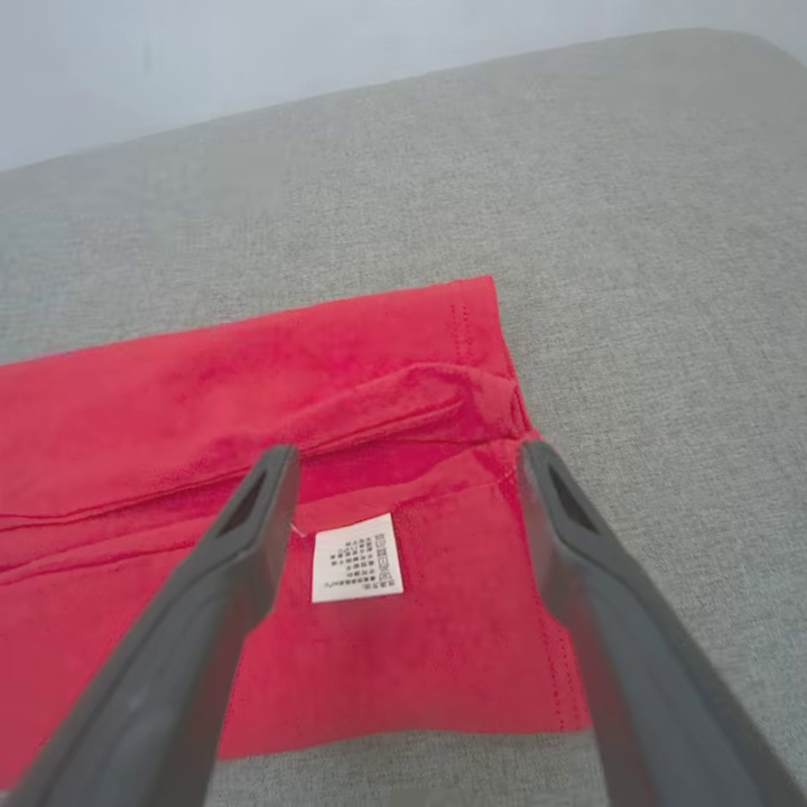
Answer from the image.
**Question:** If the arm reached for the image centre instead of the garment seen at [100, 471], which way would it need to shift to reach the garment seen at [100, 471], left or right?
**Answer:** left

**Question:** Nudging the garment seen at [100, 471] so it sits further from the image's vertical centre line means moving it which way, left or right?
**Answer:** left

